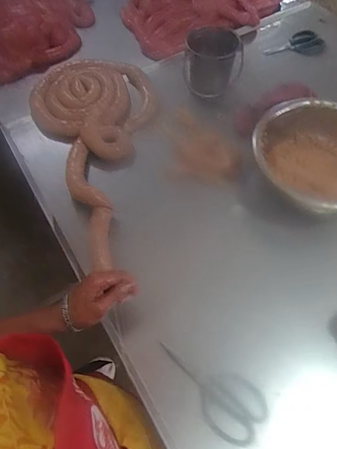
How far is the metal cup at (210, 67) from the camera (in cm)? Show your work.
Opposite edges: (213, 26), (213, 98)
Actual size ~ 19.5 cm
Size in the image = 98 - 26 = 72 px
Focal length ~ 330 px
Depth = focal length * actual size / size in the image = 330 * 19.5 / 72 = 89.4 cm
